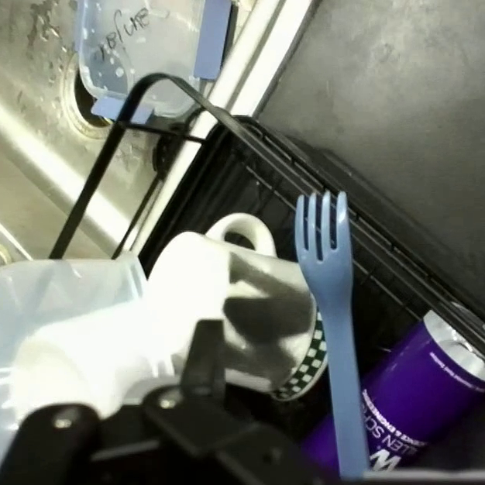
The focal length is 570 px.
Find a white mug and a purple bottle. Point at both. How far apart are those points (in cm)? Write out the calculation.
White mug: at (222, 281), depth: about 28.7 cm
Purple bottle: at (432, 378), depth: about 27.9 cm
Difference in the image plane: about 11.4 cm
Depth difference = 28.7 - 27.9 = 0.8 cm
Straight-line distance = sqrt(difference in the image plane^2 + depth difference^2) = sqrt(11.4^2 + 0.8^2) = 11.4 cm
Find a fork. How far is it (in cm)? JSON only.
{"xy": [322, 252], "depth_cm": 26.5}
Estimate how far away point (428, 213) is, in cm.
36.5
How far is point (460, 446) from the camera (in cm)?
28.4
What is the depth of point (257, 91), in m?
0.41
